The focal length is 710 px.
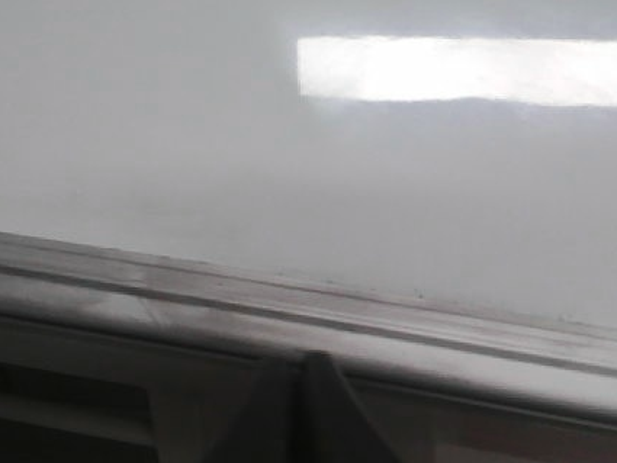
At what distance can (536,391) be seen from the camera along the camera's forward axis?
6.25 inches

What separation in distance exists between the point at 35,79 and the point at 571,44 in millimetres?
149

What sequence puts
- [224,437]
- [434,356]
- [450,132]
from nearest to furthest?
[224,437], [434,356], [450,132]

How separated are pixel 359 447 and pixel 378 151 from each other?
11.4 cm

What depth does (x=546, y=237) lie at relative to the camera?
0.18m

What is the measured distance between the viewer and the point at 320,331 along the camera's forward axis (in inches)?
6.73

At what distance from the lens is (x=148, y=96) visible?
0.20m

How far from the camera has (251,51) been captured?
0.653 ft

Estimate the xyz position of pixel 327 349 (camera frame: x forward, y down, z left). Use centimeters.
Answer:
(16.7, 2.7, -0.4)

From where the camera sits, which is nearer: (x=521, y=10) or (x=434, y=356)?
(x=434, y=356)

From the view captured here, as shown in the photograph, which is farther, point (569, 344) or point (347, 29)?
point (347, 29)

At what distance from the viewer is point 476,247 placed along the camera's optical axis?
181 millimetres

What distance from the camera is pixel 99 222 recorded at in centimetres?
19.3

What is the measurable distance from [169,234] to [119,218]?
0.01m

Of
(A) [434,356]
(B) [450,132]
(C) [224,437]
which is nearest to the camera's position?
(C) [224,437]

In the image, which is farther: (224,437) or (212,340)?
(212,340)

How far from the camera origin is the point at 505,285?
178 millimetres

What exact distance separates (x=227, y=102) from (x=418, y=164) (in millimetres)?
56

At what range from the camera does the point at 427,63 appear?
0.631 feet

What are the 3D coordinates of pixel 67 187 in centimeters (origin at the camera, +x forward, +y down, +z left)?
(19.7, -1.2, 6.7)

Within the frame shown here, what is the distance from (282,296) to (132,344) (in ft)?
0.13

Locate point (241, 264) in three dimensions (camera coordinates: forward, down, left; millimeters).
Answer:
(185, 9, 17)

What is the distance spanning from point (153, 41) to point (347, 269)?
0.285ft
